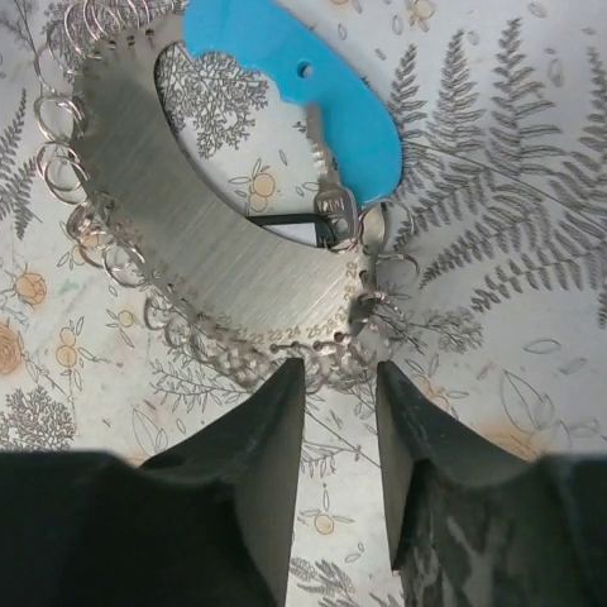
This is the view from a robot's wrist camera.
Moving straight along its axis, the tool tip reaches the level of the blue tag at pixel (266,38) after 12.6 cm.
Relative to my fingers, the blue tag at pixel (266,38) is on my left.
